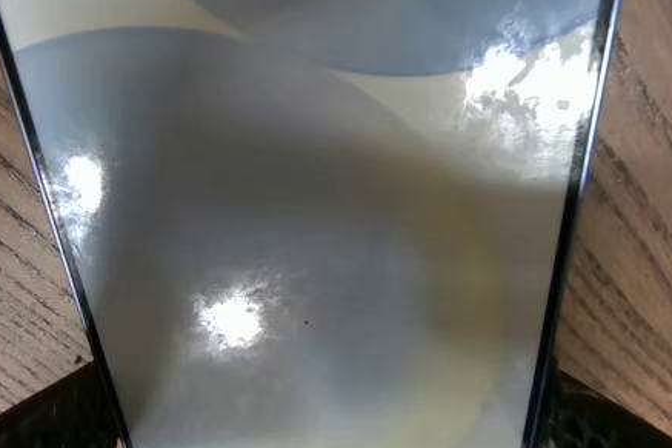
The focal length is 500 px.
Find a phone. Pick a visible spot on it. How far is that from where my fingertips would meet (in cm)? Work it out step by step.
Where the fingertips would meet: pixel (324, 390), depth ~ 9.5 cm
Phone: pixel (308, 99), depth ~ 6.9 cm
Forward = object depth - fingertip depth = 6.9 - 9.5 = -2.6 cm
Right of the fingertips ~ -0.2 cm
Down from the fingertips ~ -4.9 cm
Distance = sqrt(forward**2 + right**2 + down**2) = sqrt((-2.6)**2 + (-0.2)**2 + (-4.9)**2) = 5.6 cm
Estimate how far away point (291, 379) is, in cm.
8.8
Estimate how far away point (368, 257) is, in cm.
7.8
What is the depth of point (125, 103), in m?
0.071
